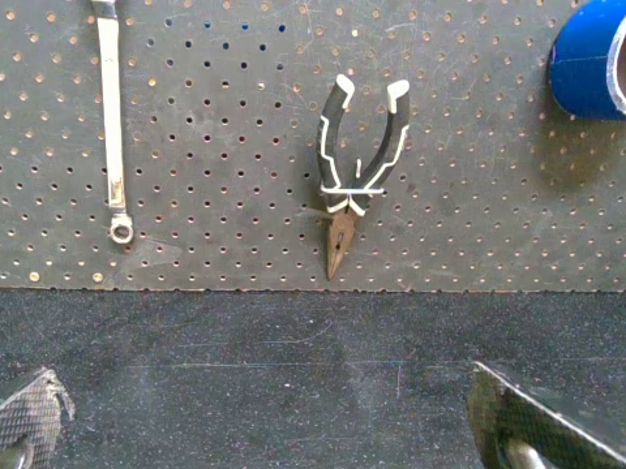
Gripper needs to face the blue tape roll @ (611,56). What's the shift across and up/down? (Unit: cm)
21.1cm to the right, 5.7cm up
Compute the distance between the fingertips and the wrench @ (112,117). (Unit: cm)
About 25.0cm
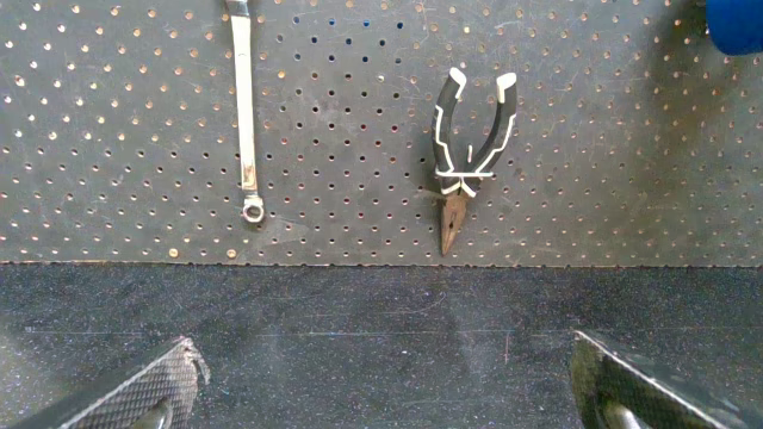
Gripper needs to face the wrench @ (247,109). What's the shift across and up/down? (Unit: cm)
11.1cm to the left, 1.5cm up
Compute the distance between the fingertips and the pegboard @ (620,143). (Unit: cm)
About 33.6cm
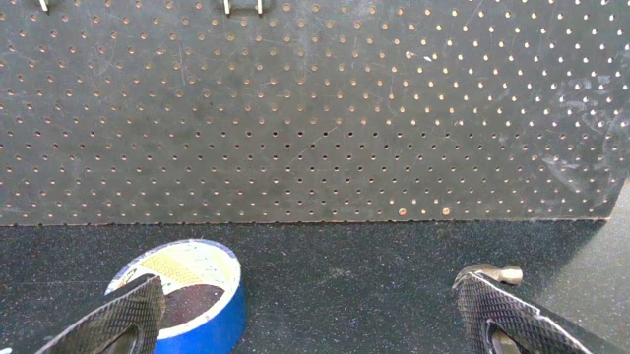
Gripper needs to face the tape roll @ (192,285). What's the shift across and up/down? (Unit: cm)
11.0cm to the left, 14.5cm down
